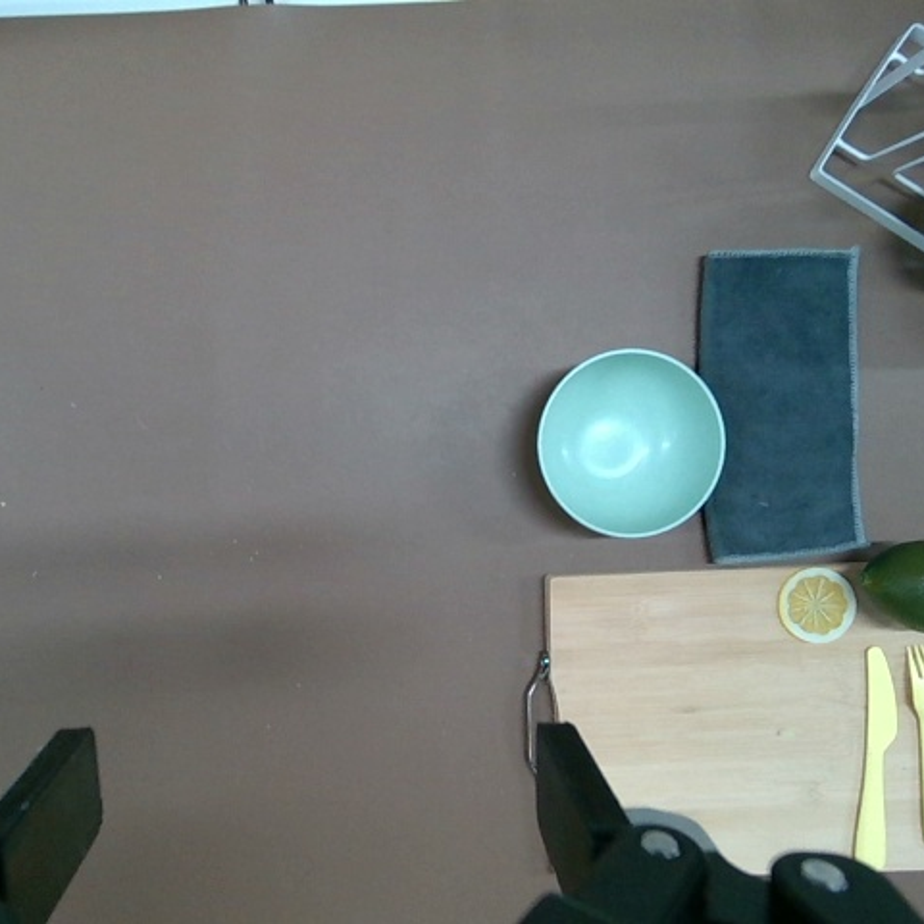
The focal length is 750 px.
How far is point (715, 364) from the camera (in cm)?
57.1
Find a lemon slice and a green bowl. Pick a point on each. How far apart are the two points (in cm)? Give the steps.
Lemon slice: at (815, 597), depth ≈ 56.3 cm
Green bowl: at (630, 441), depth ≈ 56.5 cm
Offset in the image plane ≈ 18.5 cm
Depth offset = 56.5 - 56.3 = 0.2 cm
Total distance = sqrt(offset in the image plane^2 + depth offset^2) = sqrt(18.5^2 + 0.2^2) = 18.5 cm
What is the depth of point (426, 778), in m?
0.579
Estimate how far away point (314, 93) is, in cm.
57.3
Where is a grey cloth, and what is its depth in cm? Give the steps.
Pixel: (776, 357)
Edges: (776, 251), (786, 557)
Size in the image = sqrt((786 - 776)^2 + (557 - 251)^2) = 306 px
True size ≈ 23.6 cm
Depth = focal length * true size / size in the image = 750 * 23.6 / 306 = 57.8 cm
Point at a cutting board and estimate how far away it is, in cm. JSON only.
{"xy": [717, 720], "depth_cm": 56.7}
